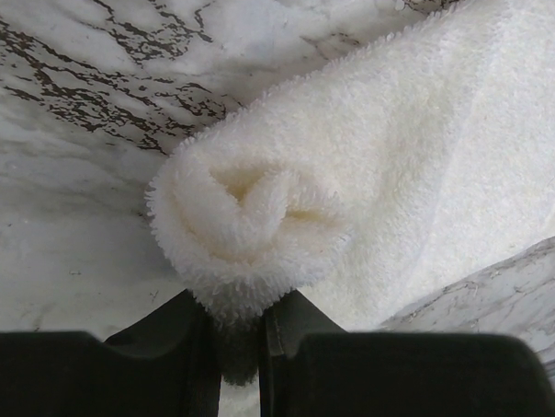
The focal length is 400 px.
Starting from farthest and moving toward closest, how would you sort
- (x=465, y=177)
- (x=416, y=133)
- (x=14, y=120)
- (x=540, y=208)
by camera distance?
1. (x=540, y=208)
2. (x=465, y=177)
3. (x=416, y=133)
4. (x=14, y=120)

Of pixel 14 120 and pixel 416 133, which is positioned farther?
pixel 416 133

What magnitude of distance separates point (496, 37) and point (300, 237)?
0.089 m

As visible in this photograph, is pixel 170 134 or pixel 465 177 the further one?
pixel 465 177

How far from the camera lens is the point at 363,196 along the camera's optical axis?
0.489 feet

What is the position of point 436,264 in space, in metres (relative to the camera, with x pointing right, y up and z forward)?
(0.080, -0.028, 0.203)

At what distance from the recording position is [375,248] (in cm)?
17.1

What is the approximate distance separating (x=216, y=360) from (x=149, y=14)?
0.276 ft

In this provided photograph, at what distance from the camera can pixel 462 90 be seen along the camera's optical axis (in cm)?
13.5

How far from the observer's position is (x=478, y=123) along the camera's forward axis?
0.150 m

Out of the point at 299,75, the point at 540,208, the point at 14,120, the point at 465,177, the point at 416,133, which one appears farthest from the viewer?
the point at 540,208

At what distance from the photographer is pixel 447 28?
121 mm

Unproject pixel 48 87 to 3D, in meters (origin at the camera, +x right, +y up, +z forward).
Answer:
(-0.053, 0.028, 0.089)

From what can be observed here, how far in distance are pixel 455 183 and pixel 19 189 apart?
6.16 inches

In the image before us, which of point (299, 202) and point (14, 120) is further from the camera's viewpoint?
point (299, 202)

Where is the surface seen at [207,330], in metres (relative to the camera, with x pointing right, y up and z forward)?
(-0.016, -0.027, 0.087)

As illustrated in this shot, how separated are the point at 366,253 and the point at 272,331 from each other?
0.337ft

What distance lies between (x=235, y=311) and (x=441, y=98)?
96 millimetres

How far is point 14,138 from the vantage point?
3.64 inches

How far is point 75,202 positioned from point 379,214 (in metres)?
0.109

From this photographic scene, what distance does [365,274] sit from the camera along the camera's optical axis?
181 mm

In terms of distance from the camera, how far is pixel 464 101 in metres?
0.138

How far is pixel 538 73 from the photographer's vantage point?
0.148 metres
